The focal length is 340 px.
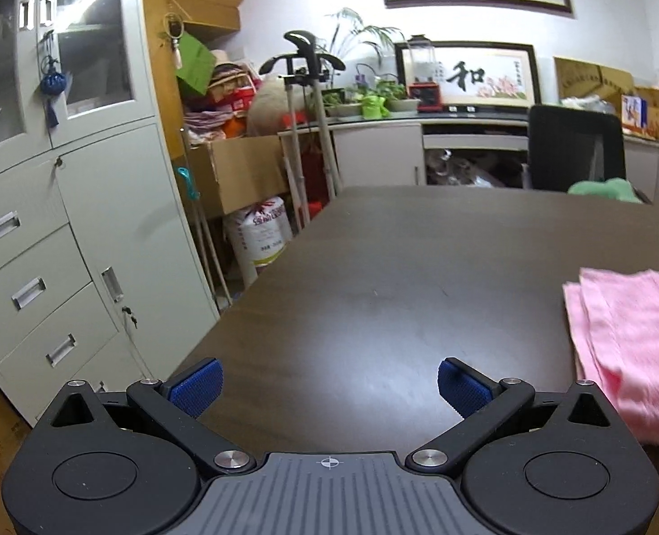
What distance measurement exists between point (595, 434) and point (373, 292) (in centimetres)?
24.3

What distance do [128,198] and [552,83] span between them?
7.185ft

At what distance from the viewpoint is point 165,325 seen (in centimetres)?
101.3

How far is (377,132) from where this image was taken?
1423 mm

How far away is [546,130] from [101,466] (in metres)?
1.438

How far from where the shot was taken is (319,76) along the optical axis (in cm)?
120.9

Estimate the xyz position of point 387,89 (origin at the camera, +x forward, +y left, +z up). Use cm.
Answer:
(146.3, -28.3, 87.6)

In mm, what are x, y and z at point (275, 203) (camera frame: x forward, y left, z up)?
(1635, 270, 319)

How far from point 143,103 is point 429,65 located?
141.4 cm

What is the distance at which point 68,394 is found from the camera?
0.070 metres

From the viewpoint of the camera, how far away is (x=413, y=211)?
0.457m

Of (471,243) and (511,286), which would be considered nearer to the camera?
(511,286)

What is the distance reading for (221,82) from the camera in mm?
1729

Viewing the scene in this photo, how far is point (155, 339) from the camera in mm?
969

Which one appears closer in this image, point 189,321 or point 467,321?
point 467,321

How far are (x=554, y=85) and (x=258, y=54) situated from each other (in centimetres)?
191.0

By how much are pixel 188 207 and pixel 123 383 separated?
0.766 meters

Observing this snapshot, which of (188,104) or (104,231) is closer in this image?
(104,231)

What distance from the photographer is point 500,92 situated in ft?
5.123

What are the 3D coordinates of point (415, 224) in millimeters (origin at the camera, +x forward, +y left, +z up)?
(417, -109, 56)

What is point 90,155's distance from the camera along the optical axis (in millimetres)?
703

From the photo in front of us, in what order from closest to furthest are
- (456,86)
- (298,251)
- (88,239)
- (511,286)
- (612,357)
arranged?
1. (612,357)
2. (511,286)
3. (298,251)
4. (88,239)
5. (456,86)

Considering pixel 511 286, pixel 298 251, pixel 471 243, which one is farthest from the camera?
pixel 298 251
